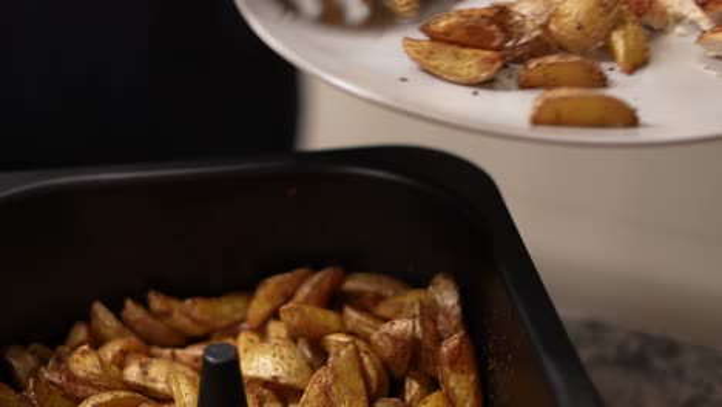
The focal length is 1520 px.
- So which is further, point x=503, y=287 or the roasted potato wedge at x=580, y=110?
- Point x=503, y=287
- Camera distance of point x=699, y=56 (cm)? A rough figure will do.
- ~85 cm
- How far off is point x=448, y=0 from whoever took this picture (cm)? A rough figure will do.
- ~93 cm
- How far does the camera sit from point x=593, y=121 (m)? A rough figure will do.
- ~0.79 m
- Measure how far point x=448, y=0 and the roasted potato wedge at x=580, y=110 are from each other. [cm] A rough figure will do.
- ~17 cm
